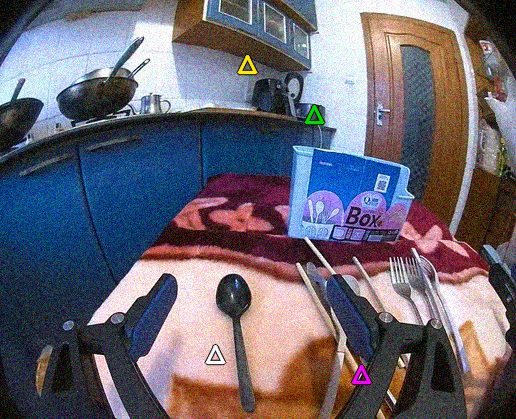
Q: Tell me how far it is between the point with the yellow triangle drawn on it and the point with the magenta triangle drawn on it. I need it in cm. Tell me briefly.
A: roughly 164.7 cm
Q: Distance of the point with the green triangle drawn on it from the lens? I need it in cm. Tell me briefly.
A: Depth: 125.0 cm.
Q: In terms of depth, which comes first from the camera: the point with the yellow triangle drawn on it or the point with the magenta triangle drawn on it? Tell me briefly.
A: The point with the magenta triangle drawn on it, by the look of it.
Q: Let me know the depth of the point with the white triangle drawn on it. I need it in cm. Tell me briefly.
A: About 11.6 cm from the camera.
